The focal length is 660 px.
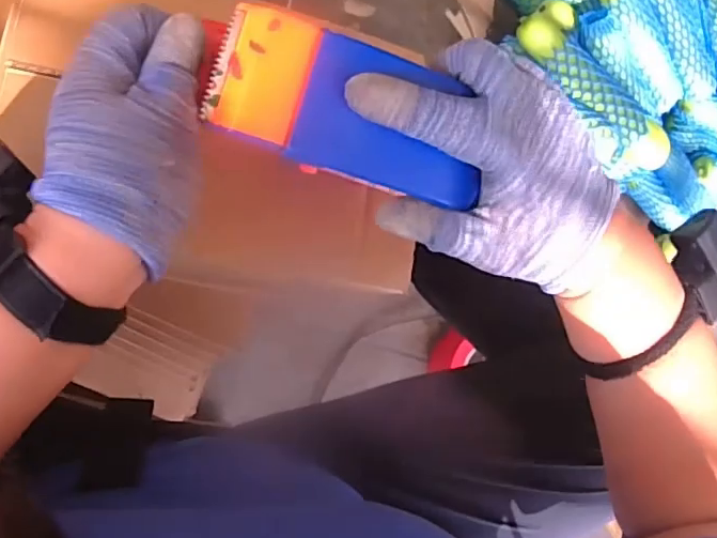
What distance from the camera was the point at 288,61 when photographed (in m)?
0.272

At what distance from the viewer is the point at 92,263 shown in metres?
0.247

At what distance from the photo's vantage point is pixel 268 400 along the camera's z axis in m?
0.766

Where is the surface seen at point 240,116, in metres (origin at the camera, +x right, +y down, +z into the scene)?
(-0.049, -0.065, 0.269)

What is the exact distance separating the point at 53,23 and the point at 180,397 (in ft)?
1.484

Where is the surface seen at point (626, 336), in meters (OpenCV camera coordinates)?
(0.149, 0.037, 0.340)

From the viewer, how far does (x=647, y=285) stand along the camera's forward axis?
341 mm

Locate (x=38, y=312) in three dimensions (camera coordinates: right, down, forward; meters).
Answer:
(-0.122, 0.018, 0.231)

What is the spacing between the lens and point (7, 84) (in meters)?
0.314

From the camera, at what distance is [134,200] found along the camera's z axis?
240 millimetres

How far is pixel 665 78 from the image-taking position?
0.920 m

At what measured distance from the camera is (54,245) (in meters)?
0.237

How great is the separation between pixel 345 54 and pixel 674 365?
244mm

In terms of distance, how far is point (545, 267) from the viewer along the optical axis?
13.05 inches

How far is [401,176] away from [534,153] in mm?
65
